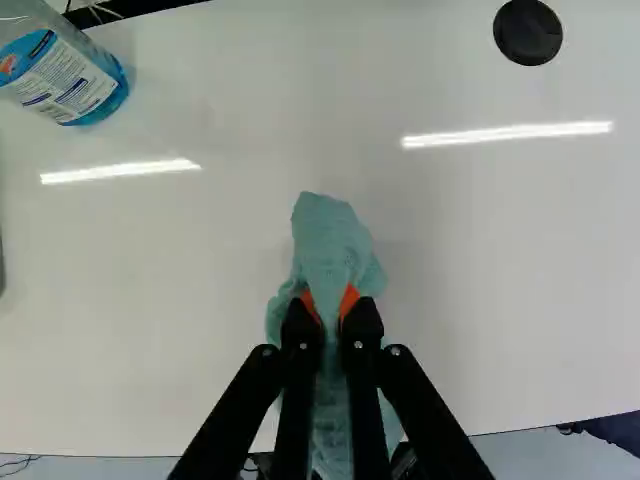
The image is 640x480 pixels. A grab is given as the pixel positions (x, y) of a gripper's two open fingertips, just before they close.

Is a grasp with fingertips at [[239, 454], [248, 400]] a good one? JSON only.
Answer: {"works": false, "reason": "misses"}

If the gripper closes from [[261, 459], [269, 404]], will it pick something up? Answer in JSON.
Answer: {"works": true}

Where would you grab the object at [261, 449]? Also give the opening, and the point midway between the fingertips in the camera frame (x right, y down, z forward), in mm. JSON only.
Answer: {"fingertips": [[262, 454], [273, 410]], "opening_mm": 62, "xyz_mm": [-80, 239, 308]}

